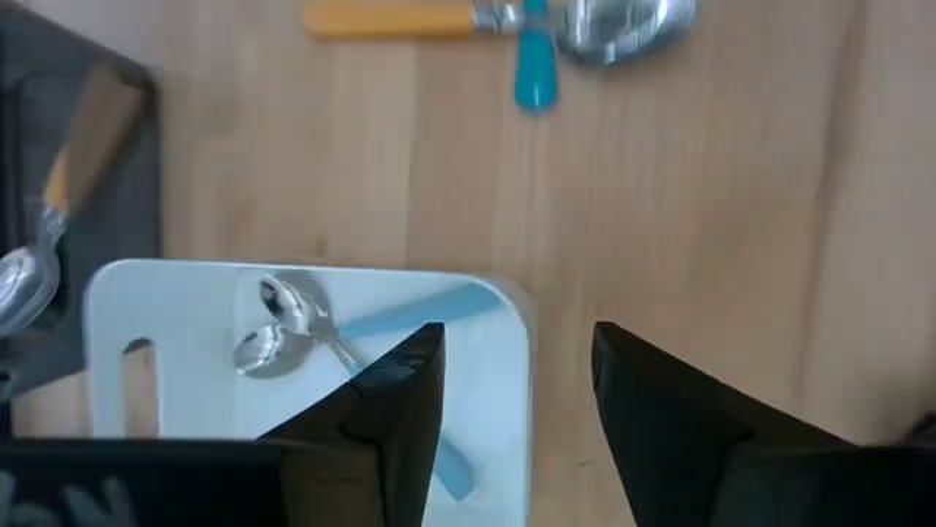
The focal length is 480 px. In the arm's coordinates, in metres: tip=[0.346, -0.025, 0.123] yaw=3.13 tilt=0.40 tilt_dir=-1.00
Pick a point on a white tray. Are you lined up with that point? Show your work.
White tray: pixel (183, 305)
Where the gripper would land: (550, 303)
Gap right in the picture ≈ -0.183 m
Gap up in the picture ≈ -0.003 m
Picture right, in the arm's axes = (cos(yaw), sin(yaw)) = (cos(3.13), sin(3.13)) = (-1.000, 0.012)
Picture up, in the arm's axes = (-sin(yaw), cos(yaw)) = (-0.012, -1.000)
Move = gap right × picture right + gap up × picture up = -0.183 × (-1.000, 0.012) + (-0.003) × (-0.012, -1.000) = (0.183, 0.001) m
New position = tip + move = (0.346, -0.025) + (0.183, 0.001) = (0.529, -0.024) m
Length of the move = √(0.183² + 0.001²) = 0.183 m
Lined up (within 0.02 m)? 0.183 ≥ 0.02, so no
